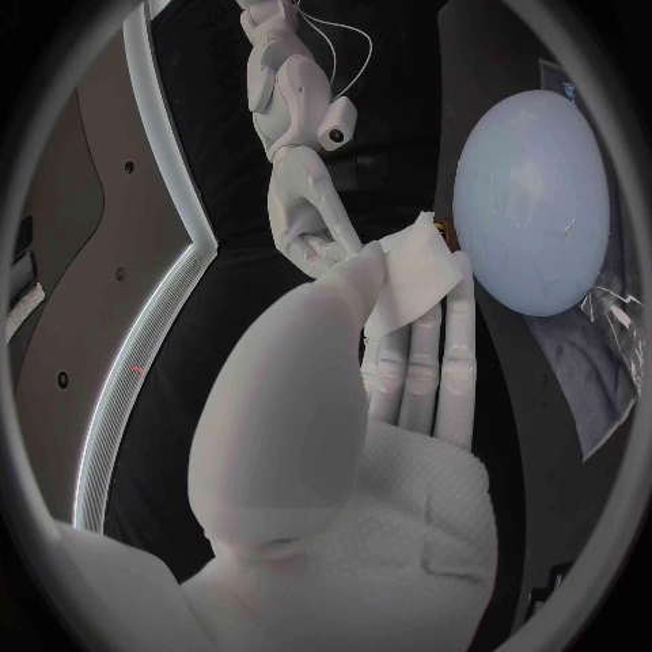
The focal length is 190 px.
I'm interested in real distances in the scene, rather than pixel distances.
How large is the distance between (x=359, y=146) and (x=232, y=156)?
834 millimetres

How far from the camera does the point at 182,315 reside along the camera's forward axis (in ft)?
3.38

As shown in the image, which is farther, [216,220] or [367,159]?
[216,220]

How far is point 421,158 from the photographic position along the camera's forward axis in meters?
0.75

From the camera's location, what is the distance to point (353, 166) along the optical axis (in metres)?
0.89

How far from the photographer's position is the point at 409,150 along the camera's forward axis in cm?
74.9

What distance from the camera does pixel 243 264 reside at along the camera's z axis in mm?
1148

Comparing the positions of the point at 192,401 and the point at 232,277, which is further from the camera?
the point at 232,277

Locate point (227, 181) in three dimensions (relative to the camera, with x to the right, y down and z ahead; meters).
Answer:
(-0.723, -0.843, 1.047)

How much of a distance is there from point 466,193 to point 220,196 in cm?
154.4

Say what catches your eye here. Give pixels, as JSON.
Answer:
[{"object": "mask", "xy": [416, 269]}]

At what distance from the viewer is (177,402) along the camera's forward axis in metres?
0.71

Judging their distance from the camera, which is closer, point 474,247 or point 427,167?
point 474,247

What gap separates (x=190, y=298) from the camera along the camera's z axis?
3.644ft

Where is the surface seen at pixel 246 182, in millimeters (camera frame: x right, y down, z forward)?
(-558, -795, 1038)

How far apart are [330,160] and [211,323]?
101.8 cm

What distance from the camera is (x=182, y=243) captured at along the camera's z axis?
3.459 ft

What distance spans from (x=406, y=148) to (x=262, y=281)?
100.5cm
